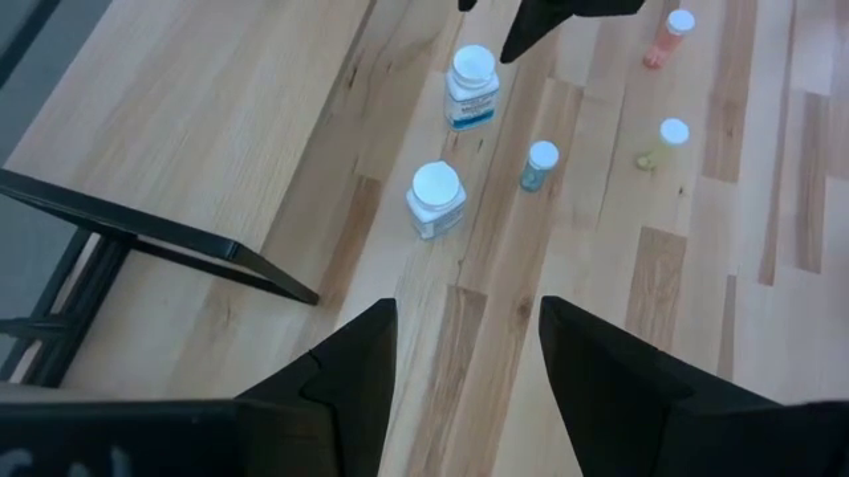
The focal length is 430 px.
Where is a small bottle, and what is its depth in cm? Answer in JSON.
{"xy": [470, 78], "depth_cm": 39.2}
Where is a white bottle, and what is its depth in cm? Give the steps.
Position in the image: (438, 192)
Opposite edges: (410, 209), (462, 186)
Size in the image = √((462 − 410)² + (209 − 186)²) = 57 px
True size ≈ 4.9 cm
Distance = focal length × true size / size in the image = 430 × 4.9 / 57 = 37.0 cm
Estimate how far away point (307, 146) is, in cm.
30.3
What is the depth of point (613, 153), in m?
0.463
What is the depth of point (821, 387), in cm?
39.2
